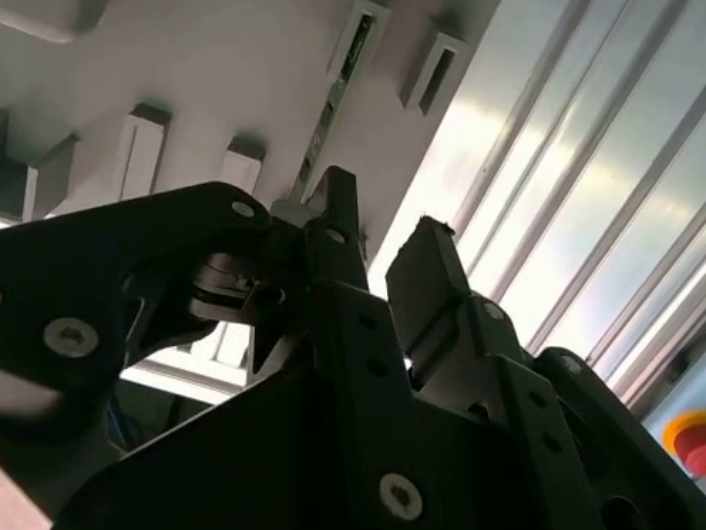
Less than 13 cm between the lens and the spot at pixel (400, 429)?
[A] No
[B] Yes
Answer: B
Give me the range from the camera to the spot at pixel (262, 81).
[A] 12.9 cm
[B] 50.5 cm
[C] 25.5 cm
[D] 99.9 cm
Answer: C
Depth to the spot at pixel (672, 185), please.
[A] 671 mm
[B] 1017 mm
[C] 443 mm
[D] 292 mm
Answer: D
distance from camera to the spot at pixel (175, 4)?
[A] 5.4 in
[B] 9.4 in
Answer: B
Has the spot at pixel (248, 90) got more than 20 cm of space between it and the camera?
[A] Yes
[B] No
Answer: A
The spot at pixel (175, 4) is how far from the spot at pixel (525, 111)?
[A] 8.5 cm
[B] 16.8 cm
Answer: B
